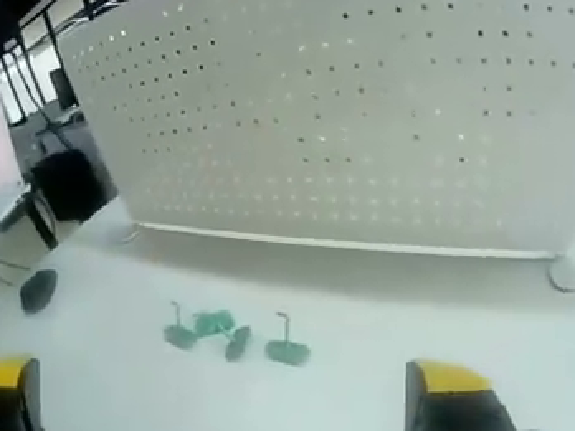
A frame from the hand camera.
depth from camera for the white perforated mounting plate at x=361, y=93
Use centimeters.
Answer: 33.6
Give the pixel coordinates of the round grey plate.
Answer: not in this picture
